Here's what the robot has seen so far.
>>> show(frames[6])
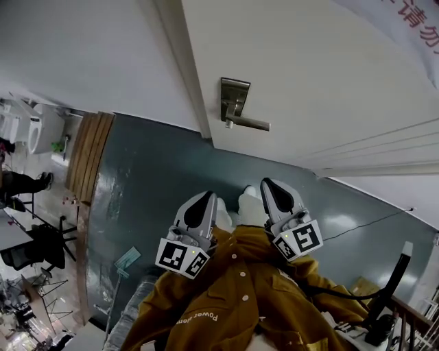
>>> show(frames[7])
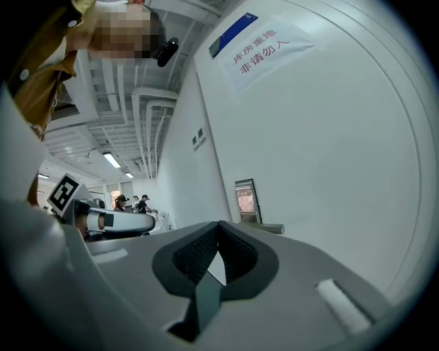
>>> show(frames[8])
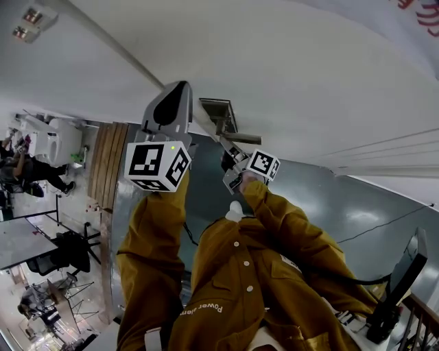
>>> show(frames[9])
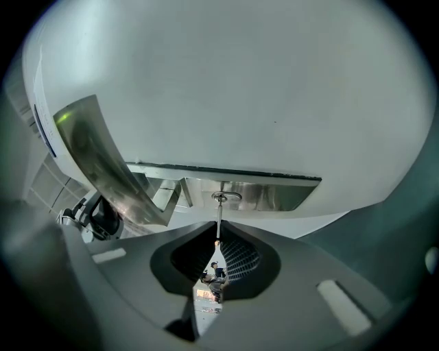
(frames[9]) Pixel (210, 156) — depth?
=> About 9.9 cm
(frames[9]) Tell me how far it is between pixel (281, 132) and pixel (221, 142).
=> About 5.2 cm
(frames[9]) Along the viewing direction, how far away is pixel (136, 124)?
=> About 8.1 cm
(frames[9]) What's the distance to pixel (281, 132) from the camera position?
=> About 7.5 cm
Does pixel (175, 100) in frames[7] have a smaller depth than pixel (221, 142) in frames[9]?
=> No
